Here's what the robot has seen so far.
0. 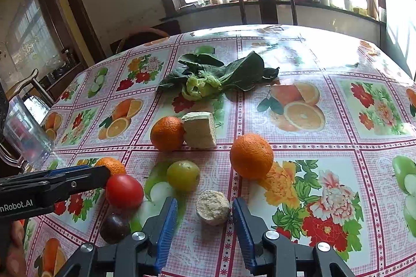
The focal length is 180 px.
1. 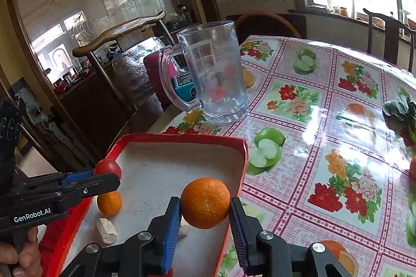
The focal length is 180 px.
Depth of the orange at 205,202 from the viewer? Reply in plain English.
It's roughly 11.0 cm from the lens.

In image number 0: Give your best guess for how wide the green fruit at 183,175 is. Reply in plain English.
Probably around 2.7 cm.

